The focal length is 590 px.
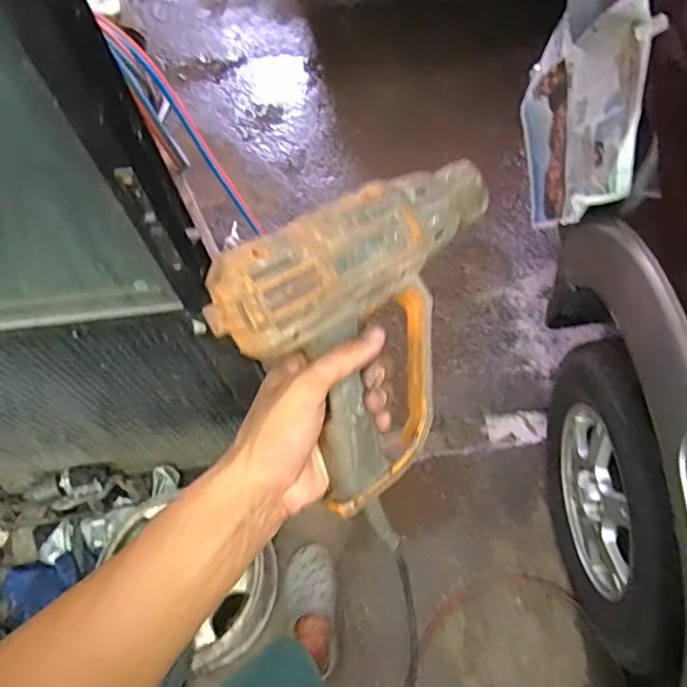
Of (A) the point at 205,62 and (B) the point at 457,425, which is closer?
(B) the point at 457,425

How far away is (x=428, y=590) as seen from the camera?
1.421 m

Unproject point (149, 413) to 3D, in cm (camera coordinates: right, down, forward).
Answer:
(-40.9, 14.8, 127.1)

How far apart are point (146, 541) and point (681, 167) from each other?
0.903 metres

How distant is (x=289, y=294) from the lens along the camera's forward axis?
1.181ft

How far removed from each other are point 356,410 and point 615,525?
0.913 metres

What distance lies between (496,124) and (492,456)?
145.1cm

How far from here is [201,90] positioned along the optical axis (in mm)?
2346

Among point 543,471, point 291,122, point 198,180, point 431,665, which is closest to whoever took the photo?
point 431,665

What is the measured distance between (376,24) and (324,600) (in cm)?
226.8

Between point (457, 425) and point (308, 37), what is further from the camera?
point (308, 37)

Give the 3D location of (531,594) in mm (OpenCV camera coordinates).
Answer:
(445, 593, 1367)

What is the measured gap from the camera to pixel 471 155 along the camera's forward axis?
245.5cm

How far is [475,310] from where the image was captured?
178.4 cm

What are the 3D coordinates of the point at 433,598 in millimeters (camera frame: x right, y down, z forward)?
(217, 618, 1413)

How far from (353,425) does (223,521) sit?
0.337 ft

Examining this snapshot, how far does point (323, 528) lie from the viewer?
1440 mm

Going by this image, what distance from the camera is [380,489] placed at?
1.341 ft

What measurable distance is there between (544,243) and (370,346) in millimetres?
1606

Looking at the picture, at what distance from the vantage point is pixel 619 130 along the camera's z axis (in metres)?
0.854

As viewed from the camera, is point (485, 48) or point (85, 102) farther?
point (485, 48)

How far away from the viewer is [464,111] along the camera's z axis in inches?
96.73

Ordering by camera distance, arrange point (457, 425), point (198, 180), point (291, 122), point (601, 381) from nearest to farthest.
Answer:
point (601, 381)
point (457, 425)
point (198, 180)
point (291, 122)
